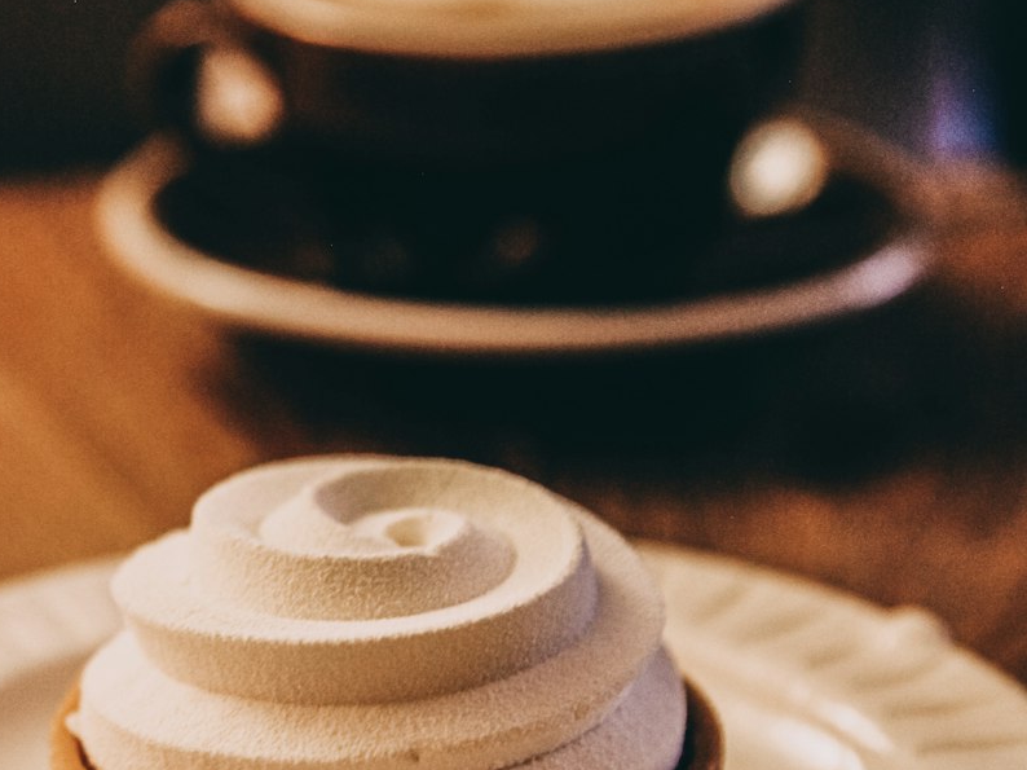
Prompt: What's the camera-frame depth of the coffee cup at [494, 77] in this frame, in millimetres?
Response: 537 millimetres

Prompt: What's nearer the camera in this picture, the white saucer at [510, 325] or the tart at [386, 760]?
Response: the tart

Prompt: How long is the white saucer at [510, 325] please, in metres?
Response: 0.142 metres

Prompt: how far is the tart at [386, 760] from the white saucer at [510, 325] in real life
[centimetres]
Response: 18.3 centimetres

